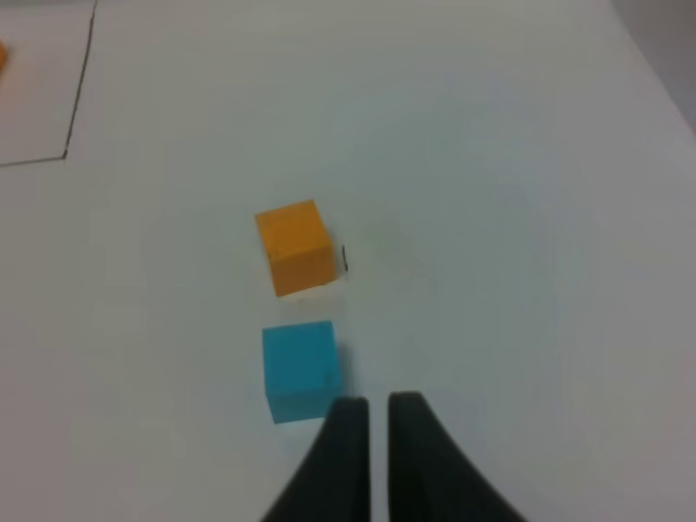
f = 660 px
Are the gripper fingertips closer than 30 cm to the blue block? Yes or no? -> yes
Left of the end effector or right of it, where's the orange cube @ (296, 238)? -> left
How far must the jaws travel forward to reach the level of the orange cube @ (296, 238) (centimeters)? Leave out the unit. -> 27.8
